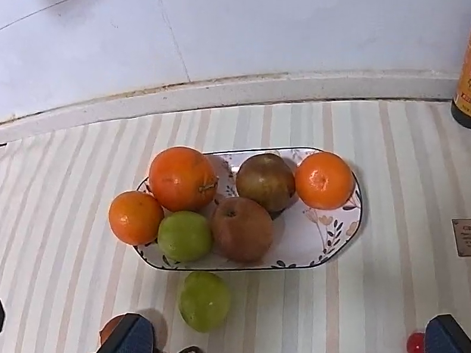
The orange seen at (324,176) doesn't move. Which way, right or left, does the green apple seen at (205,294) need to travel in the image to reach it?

Right.

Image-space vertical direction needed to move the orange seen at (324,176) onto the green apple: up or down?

Down.

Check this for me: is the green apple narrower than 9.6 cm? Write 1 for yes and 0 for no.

1

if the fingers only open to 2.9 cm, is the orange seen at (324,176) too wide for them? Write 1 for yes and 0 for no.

1

